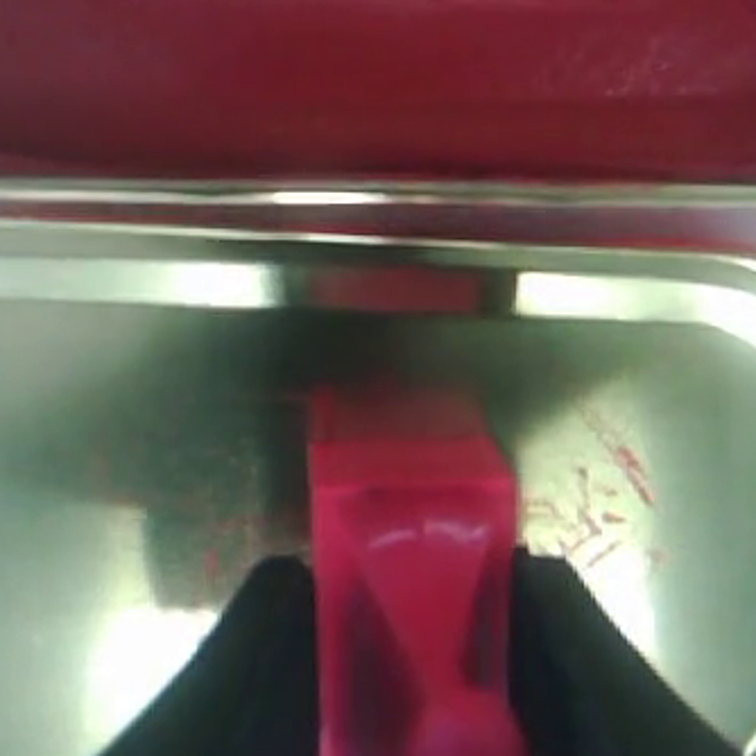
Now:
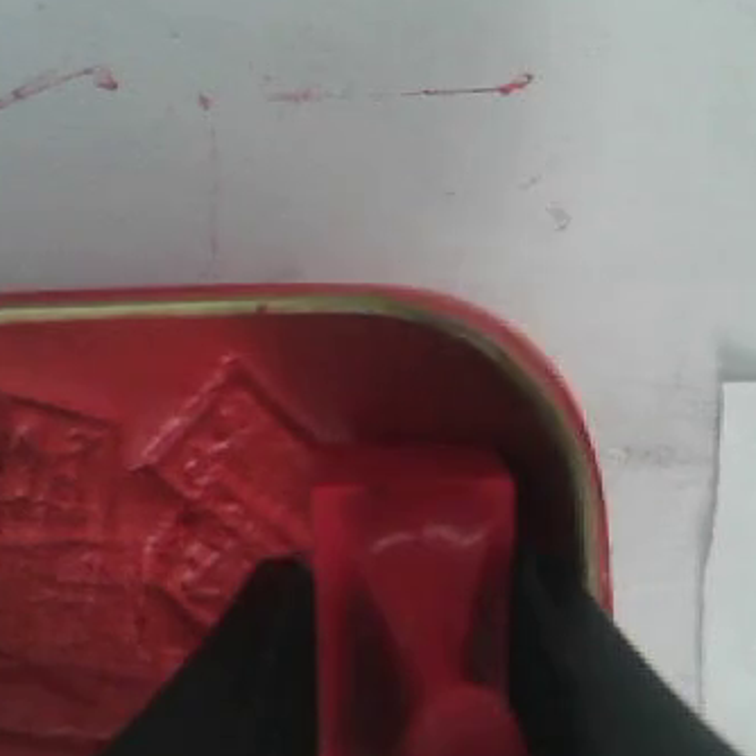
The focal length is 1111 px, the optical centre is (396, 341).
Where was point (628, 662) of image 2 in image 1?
on the gripper
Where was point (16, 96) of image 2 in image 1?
out of view
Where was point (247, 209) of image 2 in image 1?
out of view
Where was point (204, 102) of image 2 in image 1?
out of view
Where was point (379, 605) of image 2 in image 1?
moved
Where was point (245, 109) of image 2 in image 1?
out of view
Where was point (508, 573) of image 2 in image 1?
on the gripper
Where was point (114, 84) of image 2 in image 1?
out of view
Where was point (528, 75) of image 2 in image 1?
out of view
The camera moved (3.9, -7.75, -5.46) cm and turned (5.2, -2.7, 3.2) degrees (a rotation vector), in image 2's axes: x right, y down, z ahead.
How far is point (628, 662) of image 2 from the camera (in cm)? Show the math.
Same point in image 1: it moves with the camera, so can't triangulate
Depth by eye ≈ 9.2 cm
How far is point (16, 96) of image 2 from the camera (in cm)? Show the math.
Same point in image 1: out of view, so can't triangulate
Depth by eye ≈ 17.1 cm
